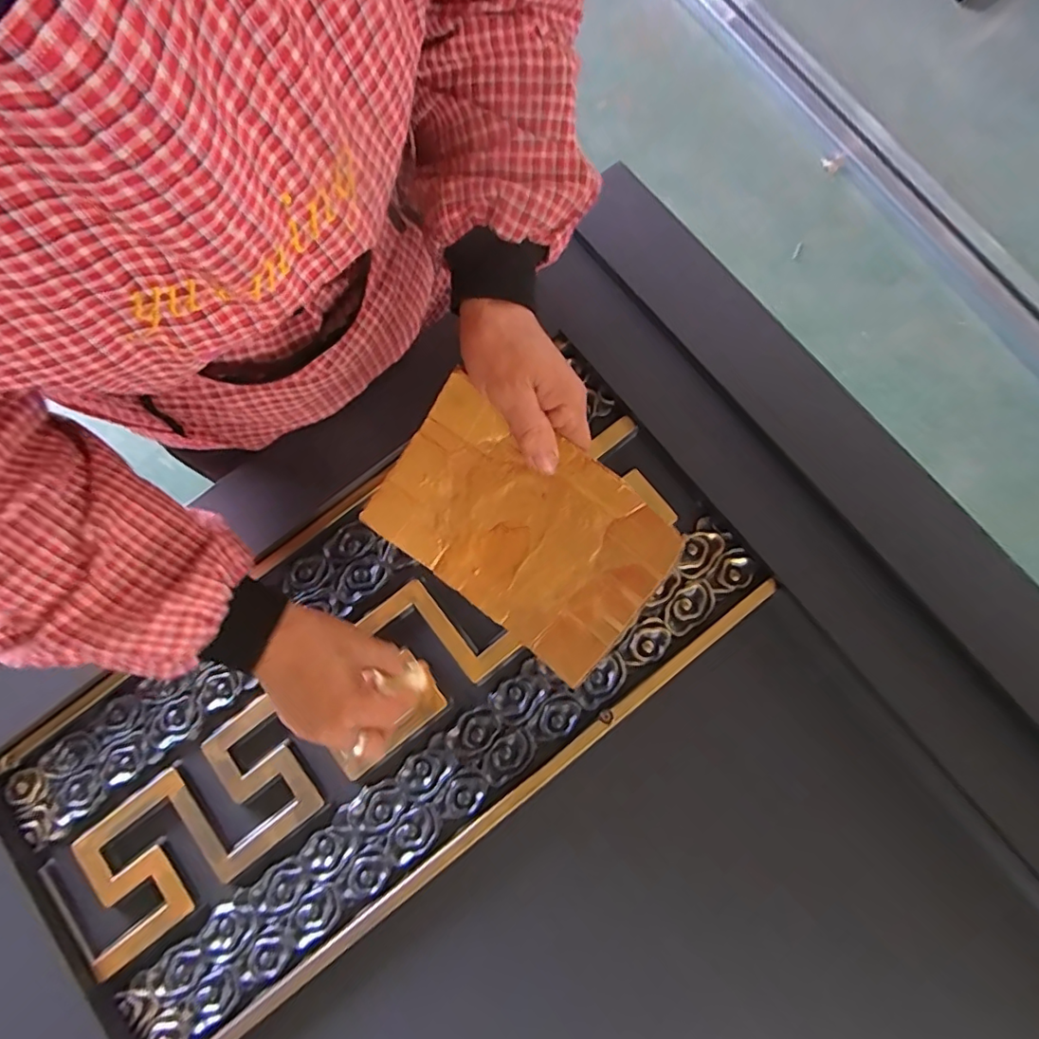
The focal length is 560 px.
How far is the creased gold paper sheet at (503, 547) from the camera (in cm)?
33.4
